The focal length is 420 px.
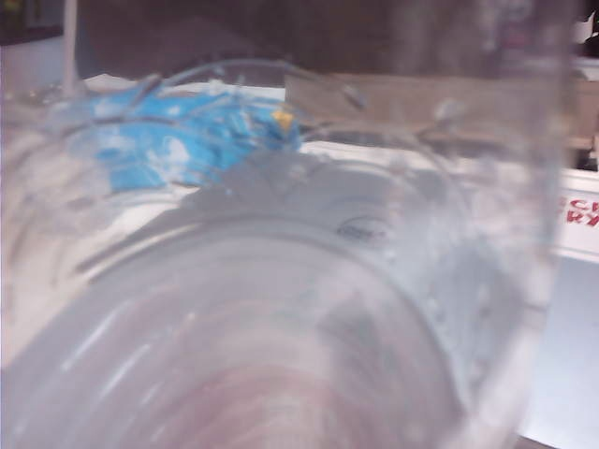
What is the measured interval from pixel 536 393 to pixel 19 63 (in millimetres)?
610

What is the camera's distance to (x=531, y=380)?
0.607 feet

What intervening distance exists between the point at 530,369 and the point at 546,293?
5.6 cm

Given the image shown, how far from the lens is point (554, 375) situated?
186 mm

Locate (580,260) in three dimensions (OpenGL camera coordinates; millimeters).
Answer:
(161, -22, -250)

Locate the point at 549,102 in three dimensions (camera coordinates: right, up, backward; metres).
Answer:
(0.258, 0.127, -0.451)

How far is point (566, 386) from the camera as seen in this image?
18.1 centimetres

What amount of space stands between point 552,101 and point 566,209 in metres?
0.208

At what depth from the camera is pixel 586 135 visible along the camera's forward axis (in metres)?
0.445

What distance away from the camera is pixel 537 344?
20.1 cm

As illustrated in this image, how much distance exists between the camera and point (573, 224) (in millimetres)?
283

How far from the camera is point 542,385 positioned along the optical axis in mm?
182

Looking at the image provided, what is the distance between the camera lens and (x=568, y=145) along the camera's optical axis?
0.442 meters

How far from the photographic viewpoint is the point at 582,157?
414 mm

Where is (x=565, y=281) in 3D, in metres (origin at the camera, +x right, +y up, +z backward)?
(0.144, -0.032, -0.236)
